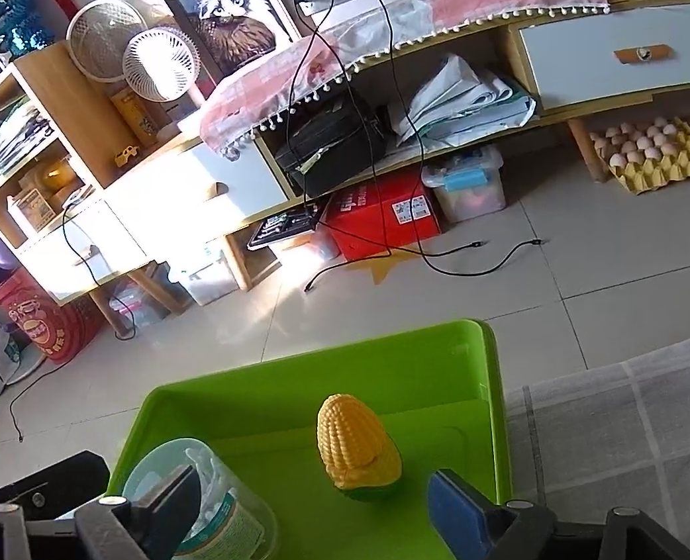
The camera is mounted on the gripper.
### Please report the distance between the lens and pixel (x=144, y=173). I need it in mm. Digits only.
1019

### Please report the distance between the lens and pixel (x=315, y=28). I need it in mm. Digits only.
1048

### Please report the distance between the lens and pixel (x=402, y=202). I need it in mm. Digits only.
1037

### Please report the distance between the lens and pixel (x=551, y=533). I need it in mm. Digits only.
76

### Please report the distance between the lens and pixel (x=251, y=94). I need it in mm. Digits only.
946

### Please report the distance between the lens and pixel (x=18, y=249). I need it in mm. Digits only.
1146

